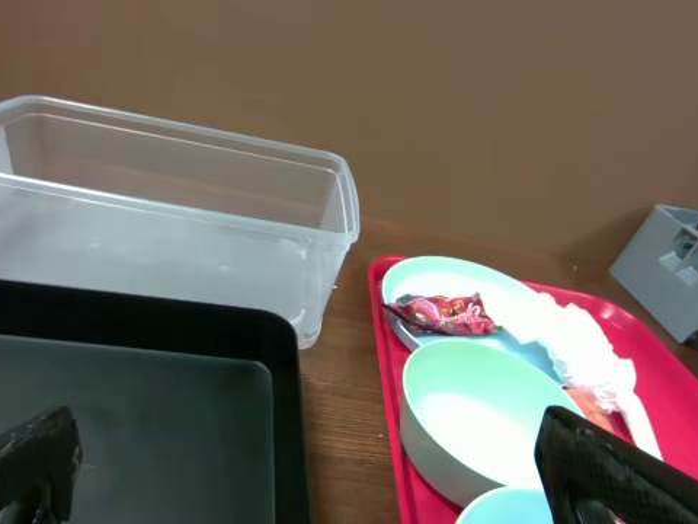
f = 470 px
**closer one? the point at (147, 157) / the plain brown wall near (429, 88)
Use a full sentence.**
Comparing the point at (147, 157) with the plain brown wall near (429, 88), the nearer to the camera is the point at (147, 157).

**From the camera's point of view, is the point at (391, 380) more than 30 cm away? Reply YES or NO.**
YES

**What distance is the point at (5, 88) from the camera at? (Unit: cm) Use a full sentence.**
The camera is separated from the point at (5, 88) by 52.2 cm.

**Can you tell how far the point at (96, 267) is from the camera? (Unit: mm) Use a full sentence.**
The estimated depth of the point at (96, 267) from the camera is 328 mm.

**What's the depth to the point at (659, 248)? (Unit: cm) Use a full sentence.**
The camera sees the point at (659, 248) at a depth of 58.8 cm.

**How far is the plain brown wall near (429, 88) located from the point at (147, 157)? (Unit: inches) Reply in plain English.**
Straight-line distance, the plain brown wall near (429, 88) to the point at (147, 157): 12.6 in.

